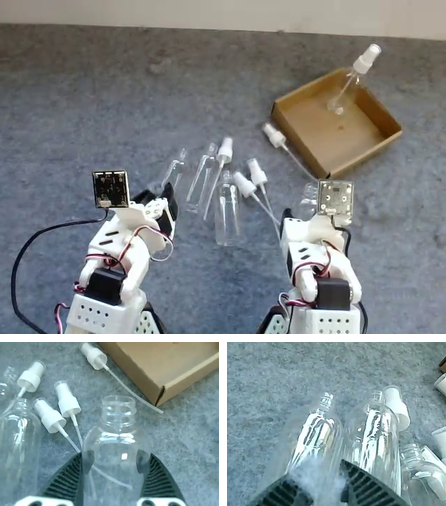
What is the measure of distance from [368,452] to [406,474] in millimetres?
35

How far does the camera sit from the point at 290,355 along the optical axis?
25.7 centimetres

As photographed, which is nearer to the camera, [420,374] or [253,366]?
[253,366]

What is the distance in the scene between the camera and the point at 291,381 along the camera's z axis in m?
0.241

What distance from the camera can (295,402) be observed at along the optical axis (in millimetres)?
230

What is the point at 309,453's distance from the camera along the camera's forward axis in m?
0.160

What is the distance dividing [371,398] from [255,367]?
0.106 m

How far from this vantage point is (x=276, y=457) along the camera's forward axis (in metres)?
0.197

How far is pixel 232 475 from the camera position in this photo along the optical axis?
0.596 feet

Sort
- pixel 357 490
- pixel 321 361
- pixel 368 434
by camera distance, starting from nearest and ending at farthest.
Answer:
1. pixel 357 490
2. pixel 368 434
3. pixel 321 361

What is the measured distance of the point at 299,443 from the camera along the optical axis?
16.8 cm

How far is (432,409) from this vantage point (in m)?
0.278

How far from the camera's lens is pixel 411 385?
28.8cm

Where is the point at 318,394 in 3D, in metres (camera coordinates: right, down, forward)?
(-0.016, -0.026, 0.242)

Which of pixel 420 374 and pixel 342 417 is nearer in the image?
pixel 342 417

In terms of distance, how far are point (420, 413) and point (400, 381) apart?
4.0 centimetres

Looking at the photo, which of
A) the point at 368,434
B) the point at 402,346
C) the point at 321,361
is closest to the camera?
the point at 368,434

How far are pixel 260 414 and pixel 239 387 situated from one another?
30 mm

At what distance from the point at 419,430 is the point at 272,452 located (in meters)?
0.137

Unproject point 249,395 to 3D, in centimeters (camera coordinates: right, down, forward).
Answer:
(-6.9, -2.3, 22.0)

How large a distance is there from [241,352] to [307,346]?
6.4 centimetres

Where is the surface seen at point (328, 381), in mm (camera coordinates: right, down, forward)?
(-7, -39, 255)
